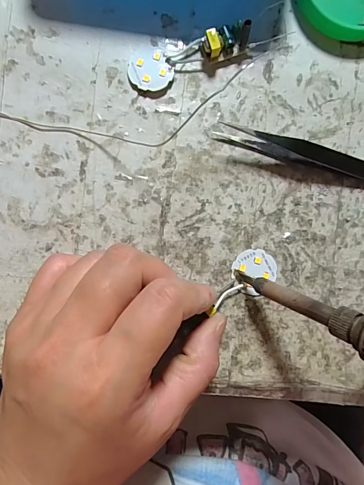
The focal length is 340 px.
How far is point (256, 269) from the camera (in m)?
0.179
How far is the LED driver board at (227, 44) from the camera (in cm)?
17.5
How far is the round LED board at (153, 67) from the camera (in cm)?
17.7
